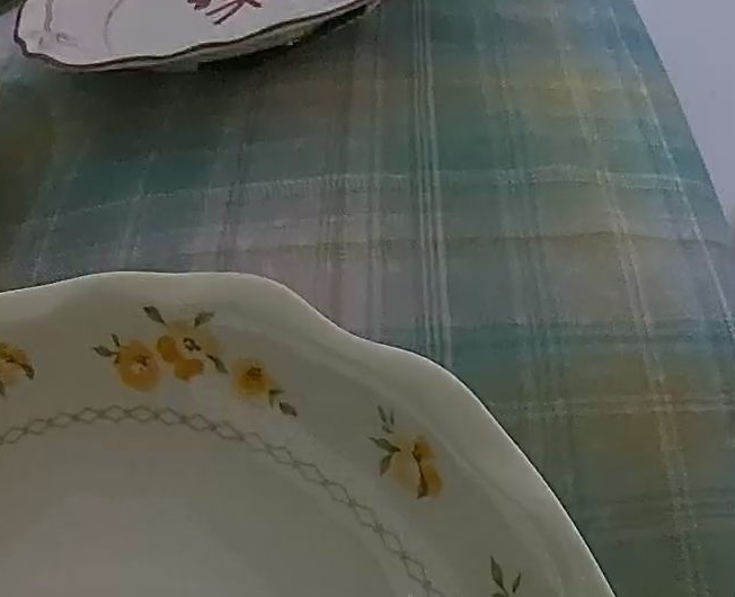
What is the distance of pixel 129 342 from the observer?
14.0 cm

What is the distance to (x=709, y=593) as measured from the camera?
12.3 cm

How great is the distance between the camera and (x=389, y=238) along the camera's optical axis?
0.188 m

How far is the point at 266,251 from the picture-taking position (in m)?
0.189

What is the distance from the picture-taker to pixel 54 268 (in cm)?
19.7

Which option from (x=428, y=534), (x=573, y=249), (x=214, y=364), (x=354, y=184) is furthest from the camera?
(x=354, y=184)

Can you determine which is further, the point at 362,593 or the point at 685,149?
the point at 685,149

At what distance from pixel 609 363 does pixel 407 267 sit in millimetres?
57

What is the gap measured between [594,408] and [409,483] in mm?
57

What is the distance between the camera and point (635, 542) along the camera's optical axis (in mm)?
131

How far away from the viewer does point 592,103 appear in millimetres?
221

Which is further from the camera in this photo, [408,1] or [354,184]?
[408,1]

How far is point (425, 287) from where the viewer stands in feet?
0.580

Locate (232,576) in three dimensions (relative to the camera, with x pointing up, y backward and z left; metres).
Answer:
(-0.052, -0.127, 0.028)

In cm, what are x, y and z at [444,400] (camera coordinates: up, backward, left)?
(-1.7, -11.5, -1.3)

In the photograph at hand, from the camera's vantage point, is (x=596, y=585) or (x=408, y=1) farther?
(x=408, y=1)

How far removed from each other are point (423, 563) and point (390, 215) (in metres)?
0.105

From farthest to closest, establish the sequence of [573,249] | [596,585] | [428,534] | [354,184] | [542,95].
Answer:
[542,95] > [354,184] > [573,249] > [428,534] > [596,585]

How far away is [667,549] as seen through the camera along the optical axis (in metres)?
0.130

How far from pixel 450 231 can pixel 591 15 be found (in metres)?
0.139

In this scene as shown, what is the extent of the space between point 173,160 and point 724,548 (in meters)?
0.194

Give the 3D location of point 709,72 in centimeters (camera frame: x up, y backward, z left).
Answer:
(24.7, -61.8, -32.5)

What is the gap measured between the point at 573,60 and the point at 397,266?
117mm
